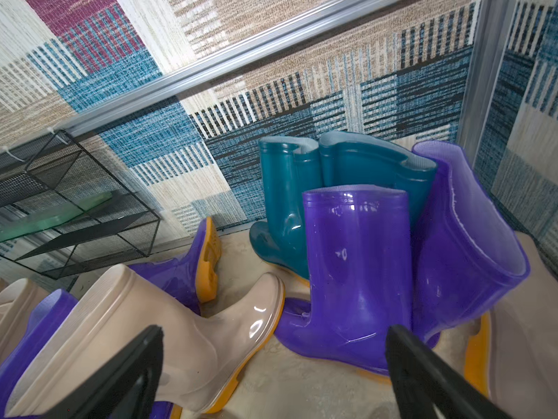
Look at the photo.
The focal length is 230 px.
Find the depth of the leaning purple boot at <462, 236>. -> 195 mm.
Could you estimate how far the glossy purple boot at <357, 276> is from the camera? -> 327 mm.
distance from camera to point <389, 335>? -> 98 mm.
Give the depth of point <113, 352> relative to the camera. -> 269 mm.
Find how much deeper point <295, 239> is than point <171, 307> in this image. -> 138 mm.
